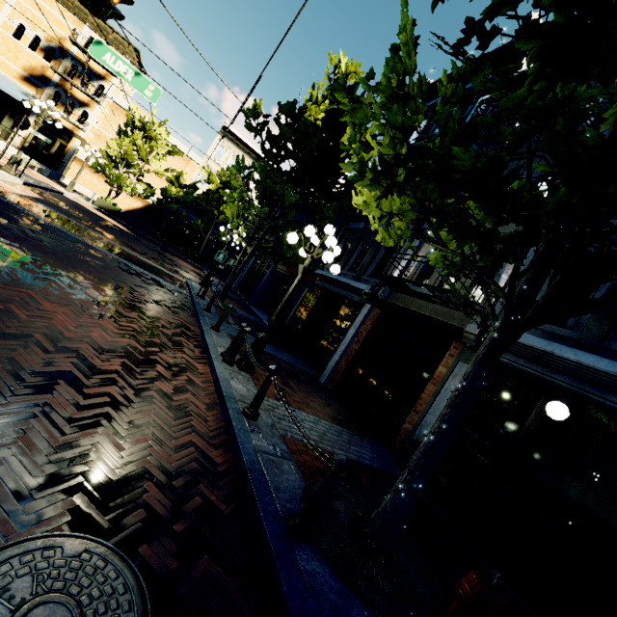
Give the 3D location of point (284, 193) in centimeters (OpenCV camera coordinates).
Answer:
(-91, -446, 1195)

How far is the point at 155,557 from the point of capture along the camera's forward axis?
2.15 metres

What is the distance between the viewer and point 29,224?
8336 mm

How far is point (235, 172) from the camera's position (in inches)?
555

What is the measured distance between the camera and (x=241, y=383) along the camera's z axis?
588cm

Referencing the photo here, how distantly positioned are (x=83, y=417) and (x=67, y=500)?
0.99 metres

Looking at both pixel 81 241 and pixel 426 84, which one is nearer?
pixel 426 84

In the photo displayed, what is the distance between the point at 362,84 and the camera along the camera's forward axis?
3576mm

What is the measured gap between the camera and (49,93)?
23750 millimetres

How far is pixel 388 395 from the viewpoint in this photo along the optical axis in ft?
28.1

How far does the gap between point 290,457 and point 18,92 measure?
3299 centimetres

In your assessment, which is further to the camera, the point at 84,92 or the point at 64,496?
the point at 84,92

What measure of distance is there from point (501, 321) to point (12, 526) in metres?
4.36

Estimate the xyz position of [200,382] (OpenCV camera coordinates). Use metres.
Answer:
(-1.84, 1.25, 5.23)

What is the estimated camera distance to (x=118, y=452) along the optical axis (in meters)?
2.82

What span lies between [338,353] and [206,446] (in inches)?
281

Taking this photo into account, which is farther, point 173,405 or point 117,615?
point 173,405

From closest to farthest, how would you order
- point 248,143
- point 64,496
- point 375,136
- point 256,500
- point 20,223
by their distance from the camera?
1. point 64,496
2. point 256,500
3. point 20,223
4. point 375,136
5. point 248,143

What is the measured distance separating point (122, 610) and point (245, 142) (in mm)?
36874

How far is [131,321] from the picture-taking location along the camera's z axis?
6.02 metres

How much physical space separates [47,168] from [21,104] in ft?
17.8

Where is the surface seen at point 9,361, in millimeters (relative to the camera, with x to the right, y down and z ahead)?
(-3021, 530, 3113)

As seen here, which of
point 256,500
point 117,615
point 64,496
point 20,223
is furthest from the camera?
point 20,223
